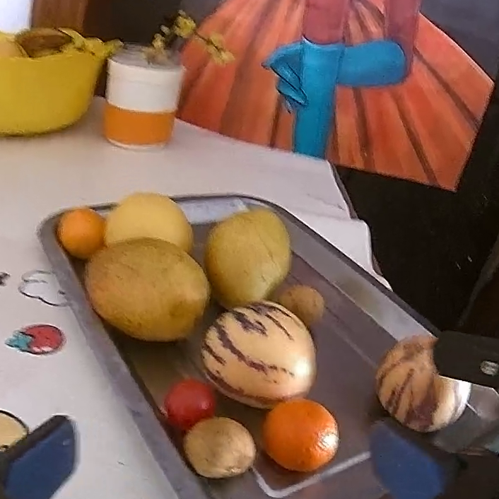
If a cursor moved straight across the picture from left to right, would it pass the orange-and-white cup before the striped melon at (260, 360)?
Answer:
yes
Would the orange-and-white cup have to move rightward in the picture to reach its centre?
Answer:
yes
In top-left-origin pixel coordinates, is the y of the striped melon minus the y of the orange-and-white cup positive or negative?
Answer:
positive
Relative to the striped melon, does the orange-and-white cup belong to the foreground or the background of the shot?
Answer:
the background
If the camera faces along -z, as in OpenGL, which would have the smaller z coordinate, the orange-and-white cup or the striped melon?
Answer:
the orange-and-white cup
